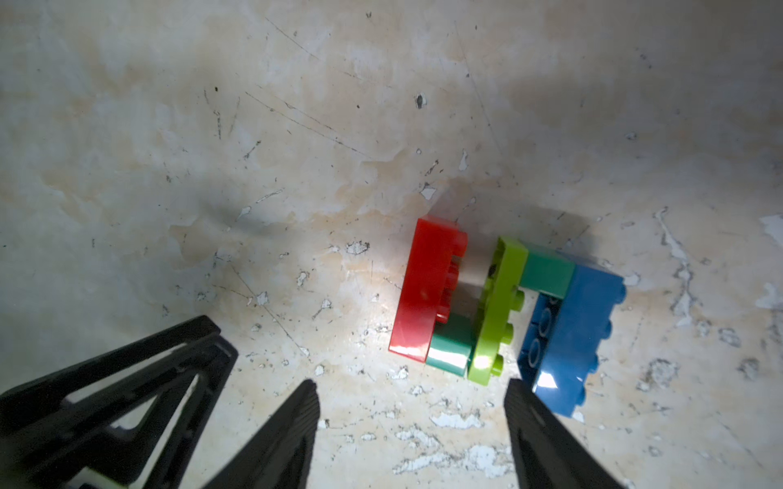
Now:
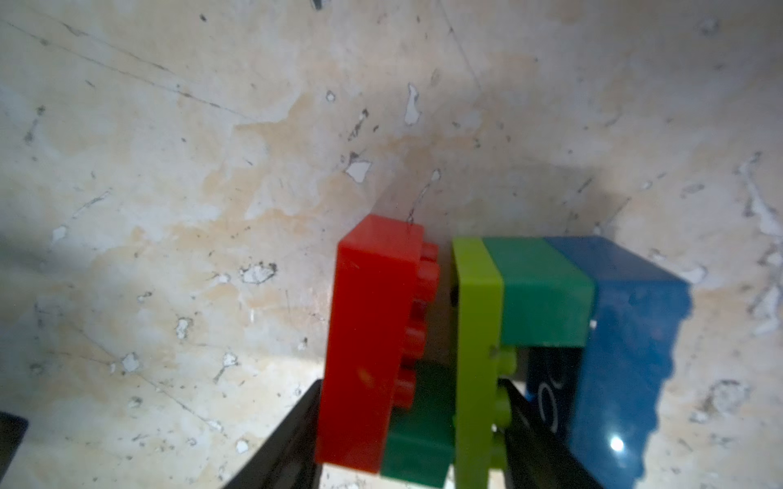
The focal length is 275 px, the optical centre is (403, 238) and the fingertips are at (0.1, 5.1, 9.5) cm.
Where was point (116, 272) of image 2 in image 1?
[271, 237]
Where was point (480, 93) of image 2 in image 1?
[502, 158]
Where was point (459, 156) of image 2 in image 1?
[487, 190]
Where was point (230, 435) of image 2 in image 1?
[313, 360]
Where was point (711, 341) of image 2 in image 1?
[647, 328]
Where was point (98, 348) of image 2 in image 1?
[244, 286]
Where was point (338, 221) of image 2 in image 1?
[411, 221]
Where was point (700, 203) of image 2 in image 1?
[633, 233]
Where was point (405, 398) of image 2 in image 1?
[443, 317]
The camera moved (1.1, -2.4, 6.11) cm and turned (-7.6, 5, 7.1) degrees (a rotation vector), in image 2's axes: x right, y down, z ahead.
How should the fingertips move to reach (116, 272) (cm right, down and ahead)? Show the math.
In image 1: (271, 237)
Lens distortion: small
Corrected for the turn = (271, 237) rotated by (7.6, -5, -7.1) degrees = (238, 218)
Parallax in x = 238 − 116 = 122 px
Pixels from centre = 238 − 403 = -165 px
Depth = (focal length × move right − pixels from centre × move ahead) ÷ parallax = (275 × 1.1 − (-165) × 6.11) ÷ 122 = (302.5 − (-1008.15)) ÷ 122 = 1310.65 ÷ 122 = 10.7 cm
Right of the camera = (x − centre x) × depth ÷ focal length = (116 − 403) × 10.7 ÷ 275 = -11.2 cm
Down from the camera = (y − centre y) × depth ÷ focal length = (272 − 238) × 10.7 ÷ 275 = 1.3 cm
From the fingertips = (right, down, depth) − fingertips = (-11.2, 1.3, 10.7) − (0.1, 5.1, 9.5) = (-11.3, -3.8, 1.2) cm
Would the fingertips close on that exact spot? no
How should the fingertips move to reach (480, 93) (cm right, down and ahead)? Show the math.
In image 1: (502, 158)
Lens distortion: small
Corrected for the turn = (502, 158) rotated by (7.6, -5, -7.1) degrees = (467, 109)
Parallax in y = 109 − 93 = 16 px
Pixels from centre = 109 − 238 = -129 px
Depth = (focal length × move down − pixels from centre × move ahead) ÷ parallax = (275 × (-2.4) − (-129) × 6.11) ÷ 16 = (-660 − (-788.19)) ÷ 16 = 128.19 ÷ 16 = 8.0 cm
Right of the camera ≈ 2.2 cm
Down from the camera ≈ -3.9 cm
From the fingertips = (right, down, depth) − fingertips = (2.2, -3.9, 8.0) − (0.1, 5.1, 9.5) = (2.1, -9.0, -1.5) cm
Would the fingertips close on that exact spot? no
